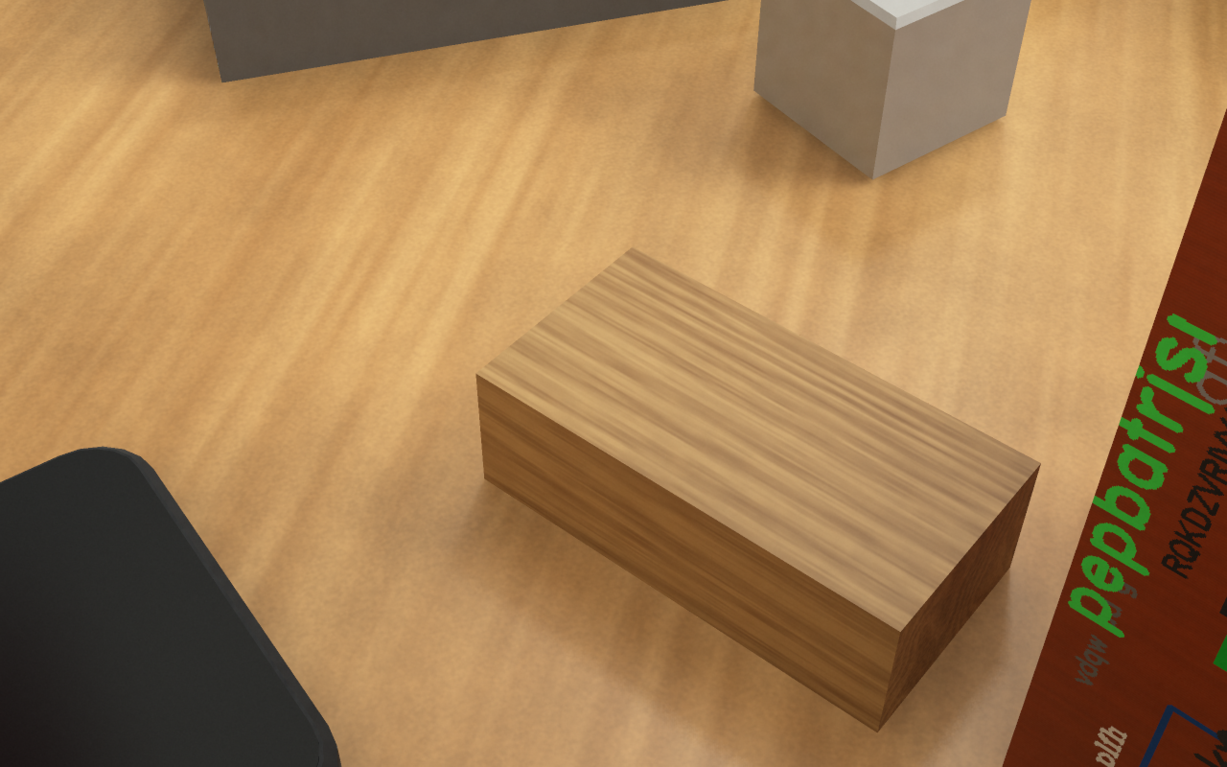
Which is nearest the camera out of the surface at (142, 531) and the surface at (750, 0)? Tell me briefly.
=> The surface at (142, 531) is the nearer one.
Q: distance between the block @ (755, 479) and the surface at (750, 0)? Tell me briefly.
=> 14.9 cm or so.
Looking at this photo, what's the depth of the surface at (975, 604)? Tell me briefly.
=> Its depth is about 21.0 cm.
